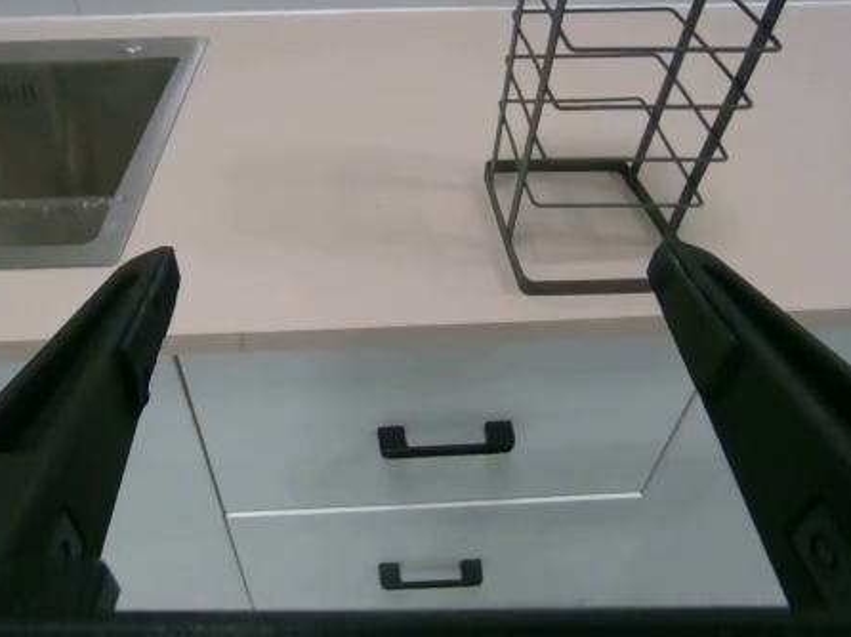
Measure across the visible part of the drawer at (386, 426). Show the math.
True span ~ 34.7 cm
Edges: (204, 434), (678, 415)
Span in pixels = sqrt((678 - 204)**2 + (434 - 415)**2) = 474 px
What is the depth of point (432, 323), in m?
0.373
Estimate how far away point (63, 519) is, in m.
0.078
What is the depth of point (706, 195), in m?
0.490
